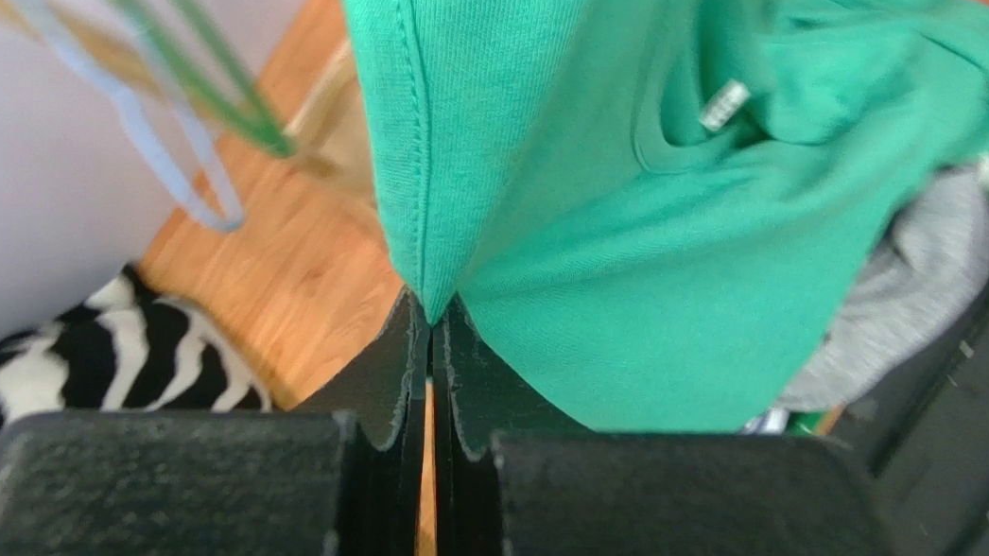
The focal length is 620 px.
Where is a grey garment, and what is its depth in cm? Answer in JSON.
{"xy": [920, 280], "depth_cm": 33.1}
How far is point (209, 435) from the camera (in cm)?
3.3
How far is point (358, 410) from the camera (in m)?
0.075
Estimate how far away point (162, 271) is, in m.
0.773
